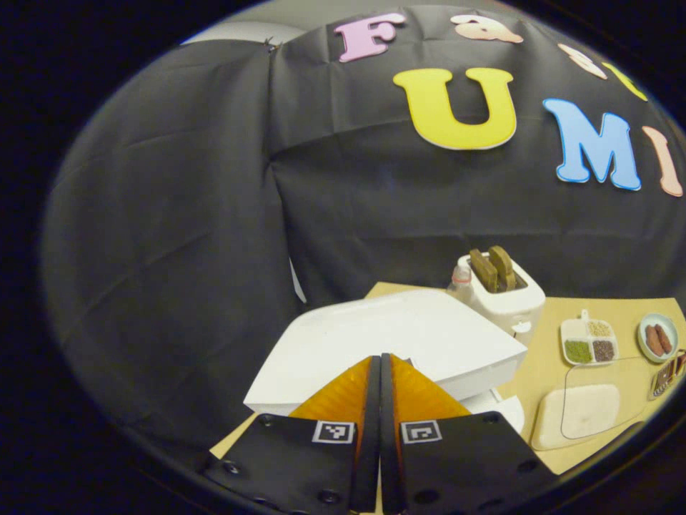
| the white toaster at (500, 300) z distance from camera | 33.0 centimeters |
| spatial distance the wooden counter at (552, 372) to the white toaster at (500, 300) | 23.9 centimeters |
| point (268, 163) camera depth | 82.2 centimeters |
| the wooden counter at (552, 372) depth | 25.7 centimeters |
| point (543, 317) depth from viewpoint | 40.9 centimeters |
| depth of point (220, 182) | 67.8 centimeters |
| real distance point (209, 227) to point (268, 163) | 37.7 centimeters |
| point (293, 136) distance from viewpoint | 73.5 centimeters |
